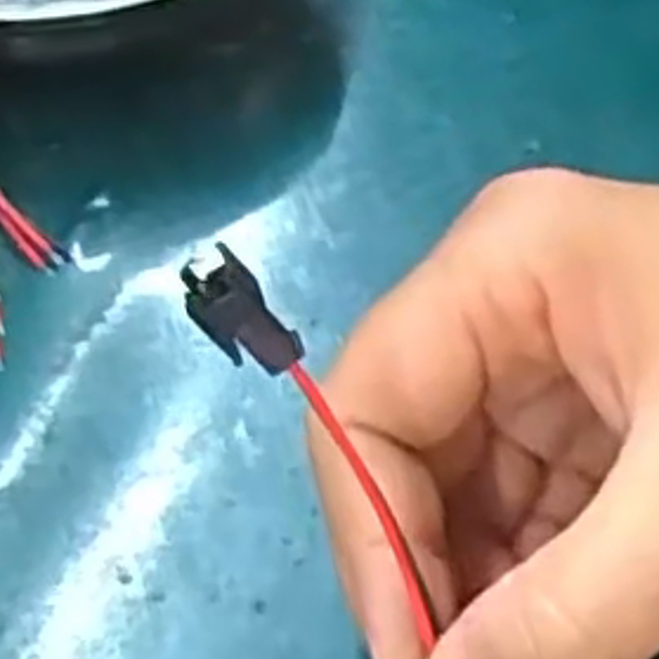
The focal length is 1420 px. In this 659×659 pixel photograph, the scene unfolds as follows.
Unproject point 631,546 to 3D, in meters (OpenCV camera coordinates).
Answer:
(0.042, 0.030, 0.197)

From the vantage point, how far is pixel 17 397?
0.295 m

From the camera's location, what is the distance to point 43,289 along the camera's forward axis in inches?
12.51

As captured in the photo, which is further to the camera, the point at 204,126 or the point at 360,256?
the point at 204,126

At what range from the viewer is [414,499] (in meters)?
0.219

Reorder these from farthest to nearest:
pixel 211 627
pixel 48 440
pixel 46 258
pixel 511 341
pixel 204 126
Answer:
pixel 204 126
pixel 46 258
pixel 48 440
pixel 211 627
pixel 511 341

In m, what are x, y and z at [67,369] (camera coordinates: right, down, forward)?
(-0.054, 0.008, 0.298)

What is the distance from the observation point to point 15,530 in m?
0.272

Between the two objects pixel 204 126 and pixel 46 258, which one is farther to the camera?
pixel 204 126

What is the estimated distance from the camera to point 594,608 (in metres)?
0.195

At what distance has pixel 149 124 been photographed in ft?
1.159

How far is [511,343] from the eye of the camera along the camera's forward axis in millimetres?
216

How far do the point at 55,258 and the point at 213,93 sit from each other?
0.228 ft

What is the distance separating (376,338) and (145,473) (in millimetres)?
77

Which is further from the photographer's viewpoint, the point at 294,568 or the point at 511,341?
the point at 294,568

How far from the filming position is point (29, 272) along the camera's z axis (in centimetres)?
32.1

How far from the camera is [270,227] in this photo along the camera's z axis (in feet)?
1.086

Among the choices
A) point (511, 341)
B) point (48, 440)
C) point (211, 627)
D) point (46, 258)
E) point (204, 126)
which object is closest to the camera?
point (511, 341)

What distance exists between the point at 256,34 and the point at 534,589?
21.4 centimetres

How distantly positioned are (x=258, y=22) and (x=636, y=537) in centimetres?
21.8

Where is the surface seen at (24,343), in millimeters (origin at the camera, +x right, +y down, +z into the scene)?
(-65, 3, 306)

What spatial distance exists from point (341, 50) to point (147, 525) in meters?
0.153

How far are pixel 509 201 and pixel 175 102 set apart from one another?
0.522 feet
